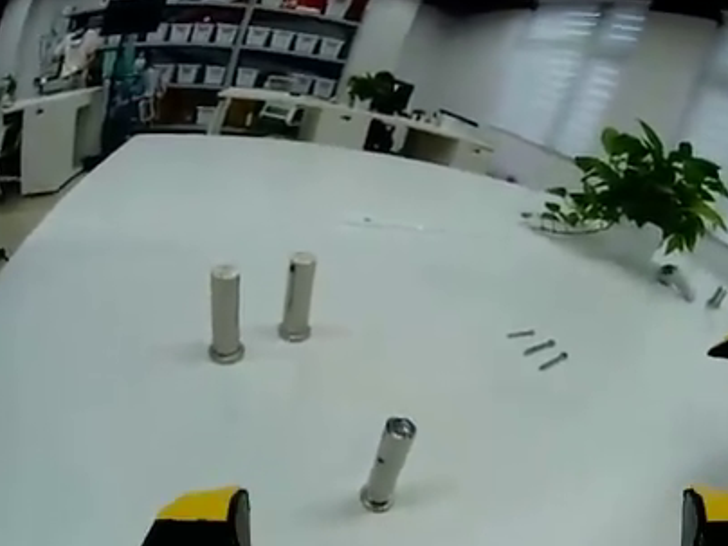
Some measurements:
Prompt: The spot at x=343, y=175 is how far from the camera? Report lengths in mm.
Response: 771

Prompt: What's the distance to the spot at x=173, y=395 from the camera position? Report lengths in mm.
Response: 215

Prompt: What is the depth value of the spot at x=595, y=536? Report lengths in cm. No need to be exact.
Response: 16

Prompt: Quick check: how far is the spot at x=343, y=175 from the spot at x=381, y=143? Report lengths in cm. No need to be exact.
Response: 324

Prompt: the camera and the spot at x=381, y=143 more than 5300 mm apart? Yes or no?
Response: no

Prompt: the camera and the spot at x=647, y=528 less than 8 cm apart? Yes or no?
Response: no

